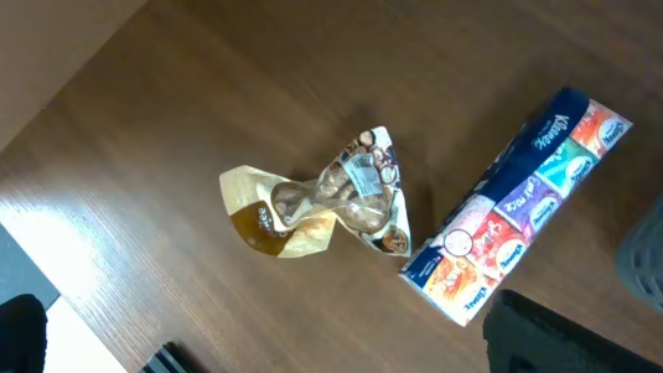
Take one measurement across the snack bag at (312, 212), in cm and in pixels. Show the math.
Actual span ~ 18.2 cm
Edge pixels: (239, 233), (400, 189)
Span in pixels = sqrt((400 - 239)**2 + (233 - 189)**2) = 167 px
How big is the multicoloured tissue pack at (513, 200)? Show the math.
Actual span ~ 26.6 cm
Edge pixels: (430, 302), (594, 102)
Span in pixels = sqrt((594 - 430)**2 + (302 - 102)**2) = 259 px
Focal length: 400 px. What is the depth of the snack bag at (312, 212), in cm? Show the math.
Distance = focal length * actual span / span in pixels = 400 * 18.2 / 167 = 43.6 cm
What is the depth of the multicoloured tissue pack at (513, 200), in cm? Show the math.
Distance = focal length * actual span / span in pixels = 400 * 26.6 / 259 = 41.1 cm
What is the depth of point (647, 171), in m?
0.446
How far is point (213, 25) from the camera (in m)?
0.559
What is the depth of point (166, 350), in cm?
45.9
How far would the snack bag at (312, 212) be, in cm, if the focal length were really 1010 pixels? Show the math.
Distance = focal length * actual span / span in pixels = 1010 * 18.2 / 167 = 110.1 cm
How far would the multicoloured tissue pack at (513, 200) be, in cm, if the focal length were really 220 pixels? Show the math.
Distance = focal length * actual span / span in pixels = 220 * 26.6 / 259 = 22.6 cm
